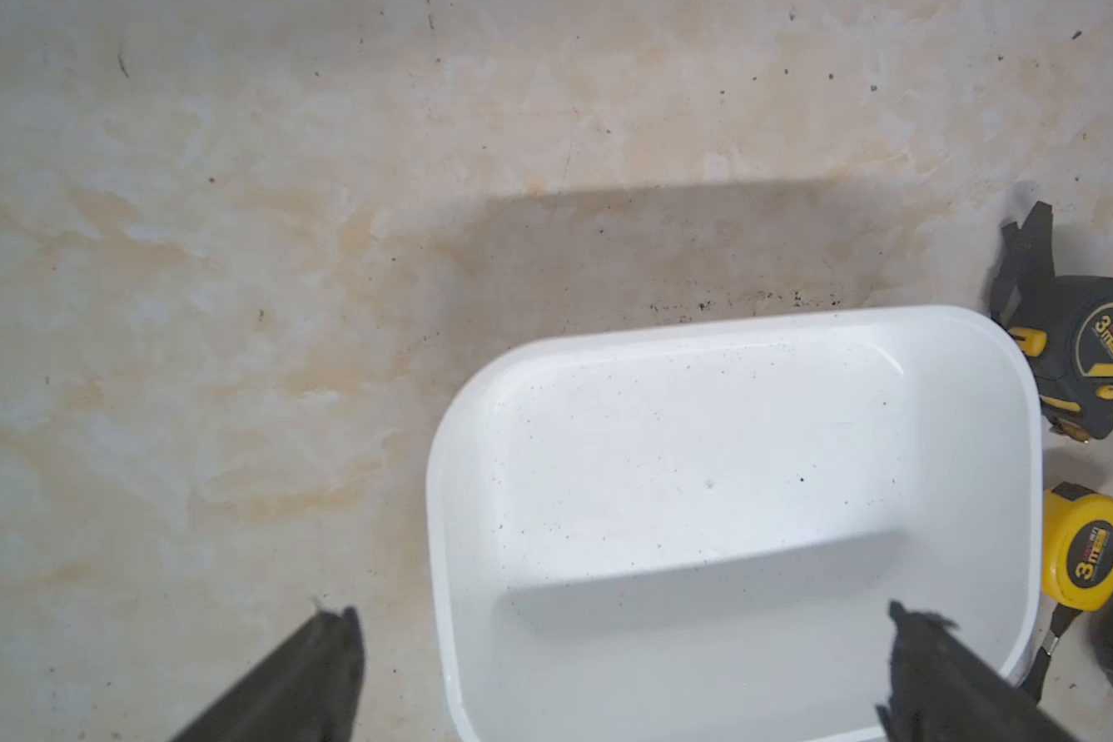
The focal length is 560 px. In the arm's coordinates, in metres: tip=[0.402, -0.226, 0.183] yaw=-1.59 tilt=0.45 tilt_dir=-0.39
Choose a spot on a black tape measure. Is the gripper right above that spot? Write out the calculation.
Black tape measure: pixel (1080, 321)
Spot straight below the gripper: (540, 409)
Gap right in the picture ≈ 0.248 m
Gap up in the picture ≈ 0.039 m
Picture right, in the arm's axes = (cos(yaw), sin(yaw)) = (cos(-1.59), sin(-1.59)) = (-0.019, -1.000)
Picture up, in the arm's axes = (-sin(yaw), cos(yaw)) = (1.000, -0.019)
Move = gap right × picture right + gap up × picture up = 0.248 × (-0.019, -1.000) + 0.039 × (1.000, -0.019) = (0.034, -0.249) m
New position = tip + move = (0.402, -0.226) + (0.034, -0.249) = (0.436, -0.475) m
Distance to move = √(0.034² + (-0.249)²) = 0.251 m
Lined up (within 0.02 m)? 0.251 ≥ 0.02, so no
